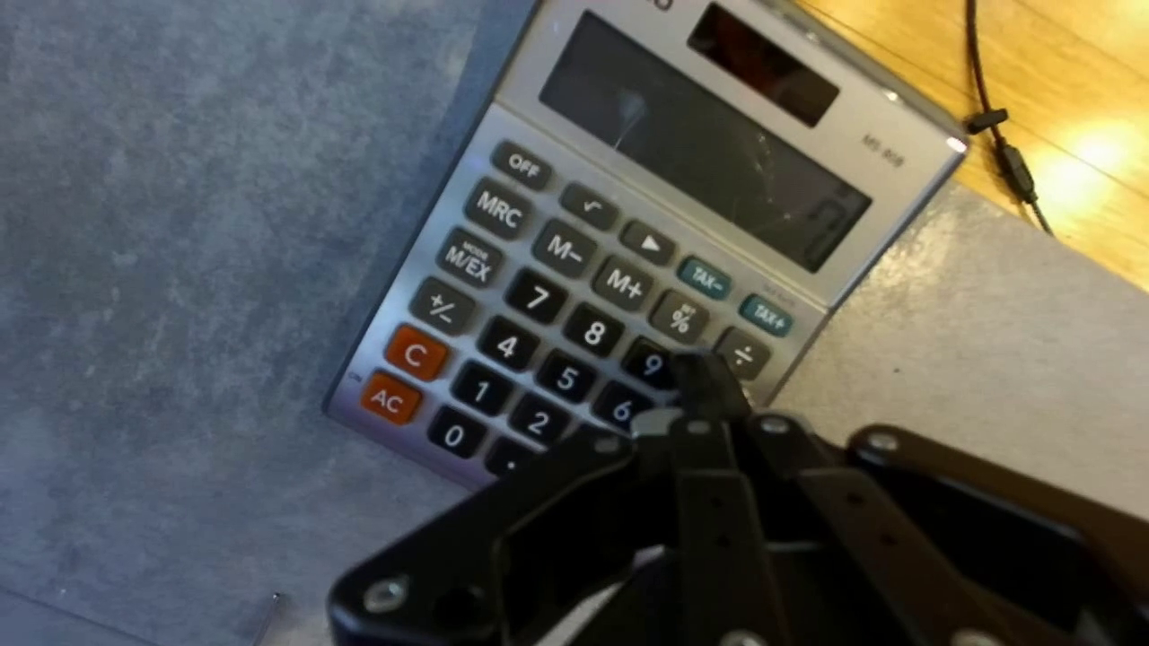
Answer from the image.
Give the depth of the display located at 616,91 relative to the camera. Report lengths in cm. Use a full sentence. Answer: From where the picture was taken, the display located at 616,91 is about 15.7 centimeters away.
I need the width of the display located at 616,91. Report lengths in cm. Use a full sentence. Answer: The display located at 616,91 is approximately 2.3 centimeters in width.
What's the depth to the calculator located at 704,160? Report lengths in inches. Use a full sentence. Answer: From where the picture was taken, the calculator located at 704,160 is about 6.4 inches away.
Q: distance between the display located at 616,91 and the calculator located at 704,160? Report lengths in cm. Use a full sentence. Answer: The vector from the display located at 616,91 to the calculator located at 704,160 has a length of 2.7 centimeters.
